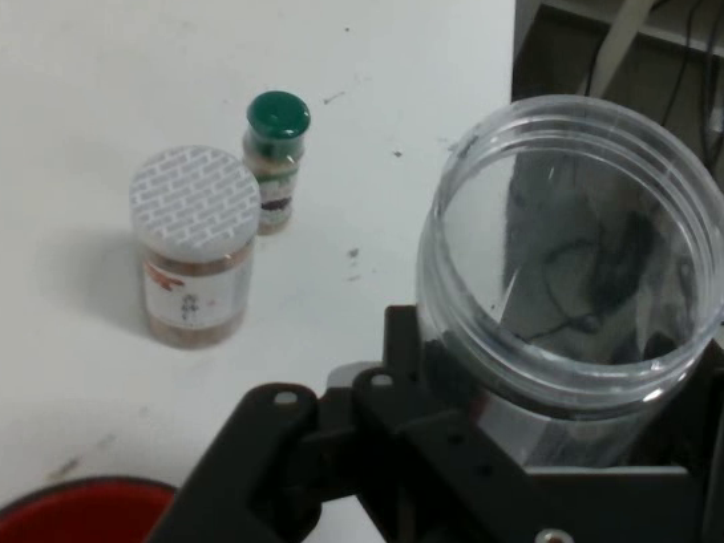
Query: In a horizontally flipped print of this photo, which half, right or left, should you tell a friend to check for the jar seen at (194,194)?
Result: right
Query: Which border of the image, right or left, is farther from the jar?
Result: right
